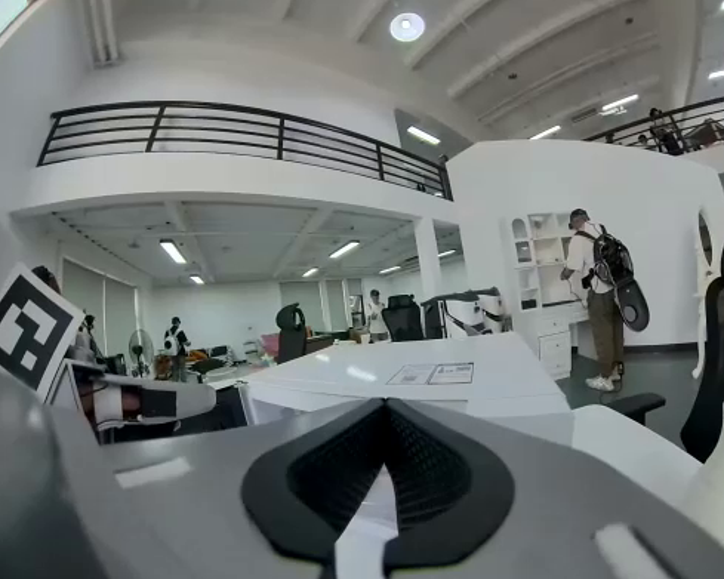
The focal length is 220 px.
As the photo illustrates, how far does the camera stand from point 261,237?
3.550 metres

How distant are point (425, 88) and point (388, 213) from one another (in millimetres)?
3165

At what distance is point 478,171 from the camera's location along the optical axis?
2.950 metres

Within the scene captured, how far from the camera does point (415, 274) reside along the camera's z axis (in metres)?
5.233

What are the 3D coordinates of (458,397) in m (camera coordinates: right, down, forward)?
(0.079, 0.091, 0.165)

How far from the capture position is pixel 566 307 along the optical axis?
75.99 inches

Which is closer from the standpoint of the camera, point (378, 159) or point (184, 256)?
point (378, 159)

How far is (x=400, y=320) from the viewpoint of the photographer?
100.06 inches

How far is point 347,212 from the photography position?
3.167m

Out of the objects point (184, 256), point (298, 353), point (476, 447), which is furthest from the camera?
point (184, 256)

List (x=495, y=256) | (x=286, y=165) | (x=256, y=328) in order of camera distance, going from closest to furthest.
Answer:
(x=286, y=165) → (x=495, y=256) → (x=256, y=328)

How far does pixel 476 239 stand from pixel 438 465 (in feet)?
11.522

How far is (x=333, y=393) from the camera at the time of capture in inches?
8.96

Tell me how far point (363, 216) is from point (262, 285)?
3.519m

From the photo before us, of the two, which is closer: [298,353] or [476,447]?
[476,447]

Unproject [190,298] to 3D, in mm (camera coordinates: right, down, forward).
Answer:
(-4194, 189, 4890)

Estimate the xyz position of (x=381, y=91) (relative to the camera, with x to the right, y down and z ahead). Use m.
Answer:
(0.241, -3.613, 3.324)

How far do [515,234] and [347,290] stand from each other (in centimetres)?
422.5

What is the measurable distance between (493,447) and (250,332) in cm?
606.8

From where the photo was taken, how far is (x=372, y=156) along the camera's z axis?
3160 mm

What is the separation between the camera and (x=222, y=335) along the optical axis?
5059 millimetres

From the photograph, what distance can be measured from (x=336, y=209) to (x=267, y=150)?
115.0cm
